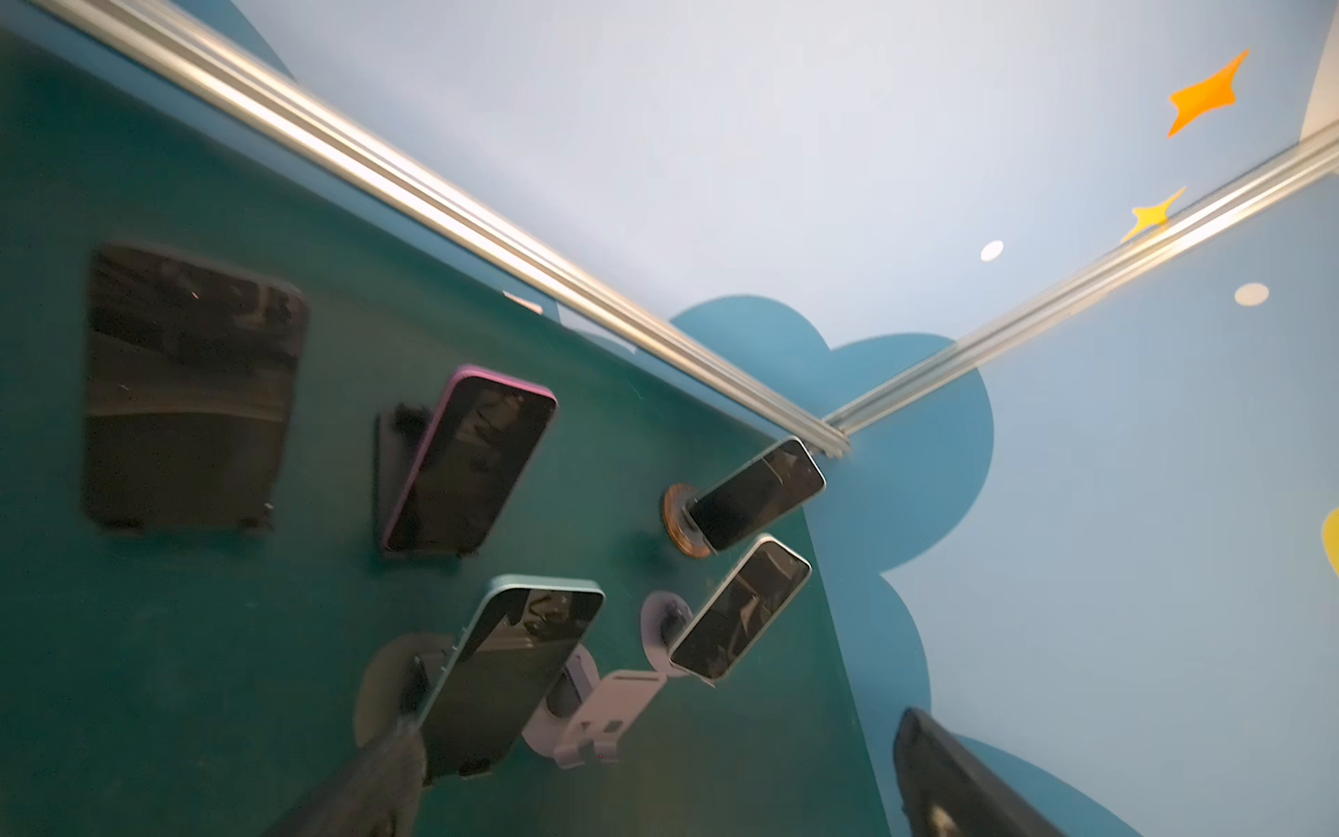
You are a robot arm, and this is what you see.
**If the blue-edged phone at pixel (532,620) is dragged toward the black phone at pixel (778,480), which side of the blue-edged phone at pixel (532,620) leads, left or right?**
right

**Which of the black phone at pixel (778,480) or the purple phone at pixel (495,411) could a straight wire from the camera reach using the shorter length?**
the purple phone

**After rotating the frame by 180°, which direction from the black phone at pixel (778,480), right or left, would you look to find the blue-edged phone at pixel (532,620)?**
right

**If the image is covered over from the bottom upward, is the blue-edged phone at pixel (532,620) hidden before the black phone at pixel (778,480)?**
yes

